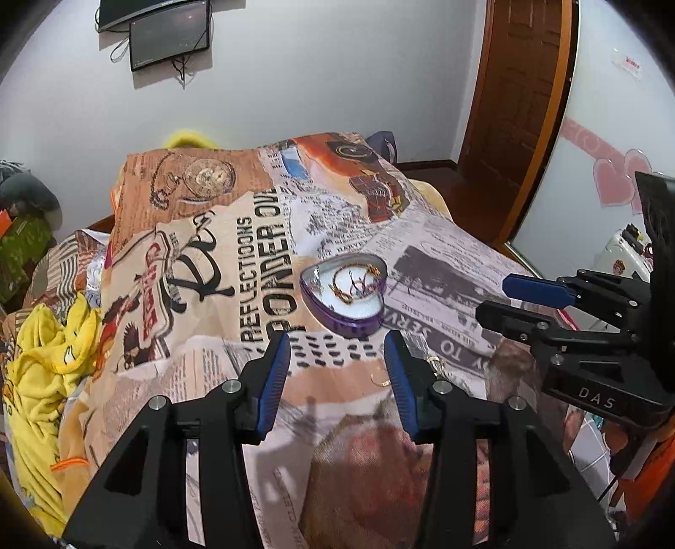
**Does the purple heart-shaped tin measure less than 2 inches from side to side? Return a boolean.**
False

**Of the two, the bedspread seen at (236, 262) and the wooden door, which one is farther back?**
The wooden door.

**Estimate how far from the lens the purple heart-shaped tin is. [inches]**
10.0 inches.

